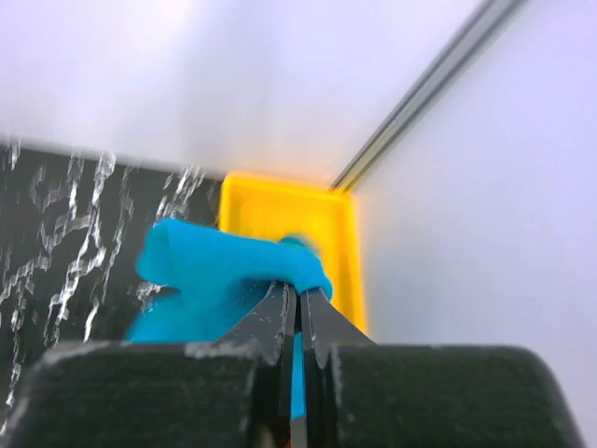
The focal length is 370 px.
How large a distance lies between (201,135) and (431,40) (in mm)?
366

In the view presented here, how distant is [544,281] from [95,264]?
0.594m

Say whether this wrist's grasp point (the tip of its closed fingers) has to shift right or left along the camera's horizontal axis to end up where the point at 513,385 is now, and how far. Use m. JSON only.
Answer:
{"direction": "right", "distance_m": 0.020}

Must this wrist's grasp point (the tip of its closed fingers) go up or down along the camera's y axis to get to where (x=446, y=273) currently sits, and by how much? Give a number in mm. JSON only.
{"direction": "down", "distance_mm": 35}

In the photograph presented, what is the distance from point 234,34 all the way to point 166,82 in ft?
0.415

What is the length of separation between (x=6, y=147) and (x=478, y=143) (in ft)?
2.333

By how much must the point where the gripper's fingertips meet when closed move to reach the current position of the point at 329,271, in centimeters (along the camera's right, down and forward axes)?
(5.2, 6.0, 52.5)

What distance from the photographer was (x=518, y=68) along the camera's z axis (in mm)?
367

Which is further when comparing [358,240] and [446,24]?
[358,240]

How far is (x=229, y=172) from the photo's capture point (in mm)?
692

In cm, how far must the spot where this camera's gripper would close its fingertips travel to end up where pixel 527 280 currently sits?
27.6

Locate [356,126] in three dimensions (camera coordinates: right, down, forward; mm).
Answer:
(87, -162, 581)

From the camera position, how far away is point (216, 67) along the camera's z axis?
0.474 m

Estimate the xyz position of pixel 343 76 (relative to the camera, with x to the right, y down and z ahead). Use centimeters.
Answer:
(5.6, -20.5, 49.1)

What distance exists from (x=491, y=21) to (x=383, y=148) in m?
0.231

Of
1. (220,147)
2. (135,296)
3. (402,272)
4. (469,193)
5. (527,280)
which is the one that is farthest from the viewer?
(220,147)

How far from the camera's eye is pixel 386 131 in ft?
1.857

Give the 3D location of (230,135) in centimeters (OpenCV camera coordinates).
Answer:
(-11.7, -15.1, 59.8)

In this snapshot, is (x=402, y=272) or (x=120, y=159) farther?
(x=120, y=159)

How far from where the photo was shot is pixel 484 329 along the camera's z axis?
1.207 ft

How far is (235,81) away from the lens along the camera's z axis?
49.6 centimetres

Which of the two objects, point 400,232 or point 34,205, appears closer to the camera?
point 400,232

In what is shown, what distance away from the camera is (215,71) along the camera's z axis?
47.9 cm

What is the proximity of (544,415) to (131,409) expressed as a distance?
0.034 m

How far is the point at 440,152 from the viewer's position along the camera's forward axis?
466 mm

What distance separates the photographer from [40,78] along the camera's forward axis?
48.2 cm

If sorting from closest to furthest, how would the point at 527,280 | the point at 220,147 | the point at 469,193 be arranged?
the point at 527,280 < the point at 469,193 < the point at 220,147
